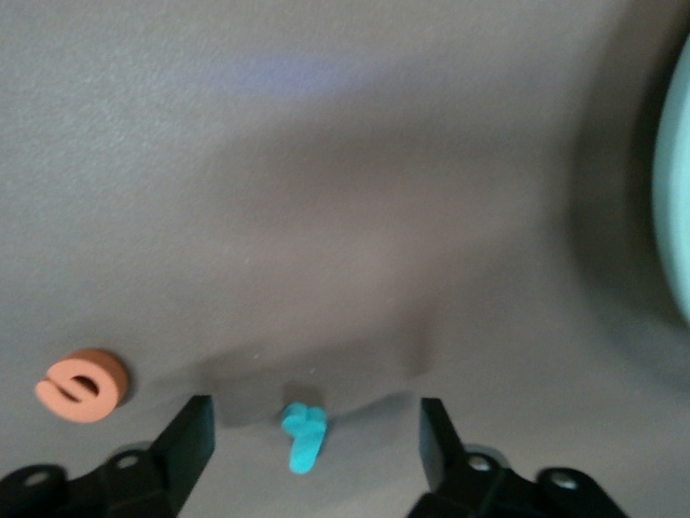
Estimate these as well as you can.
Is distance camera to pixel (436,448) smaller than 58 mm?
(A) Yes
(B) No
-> B
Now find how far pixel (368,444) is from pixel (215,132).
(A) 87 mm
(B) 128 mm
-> B
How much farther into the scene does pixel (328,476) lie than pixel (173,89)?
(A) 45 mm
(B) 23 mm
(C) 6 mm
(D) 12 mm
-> A
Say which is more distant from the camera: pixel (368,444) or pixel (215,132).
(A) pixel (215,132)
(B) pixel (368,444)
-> B
